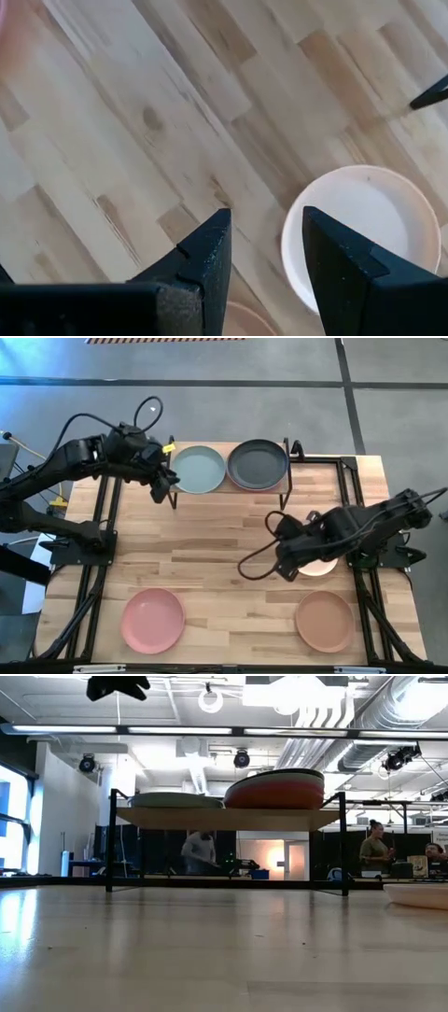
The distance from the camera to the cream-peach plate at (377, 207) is 36.1 centimetres.
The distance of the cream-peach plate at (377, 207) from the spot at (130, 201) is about 30.2 centimetres.
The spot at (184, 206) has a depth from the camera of 37.1 centimetres.
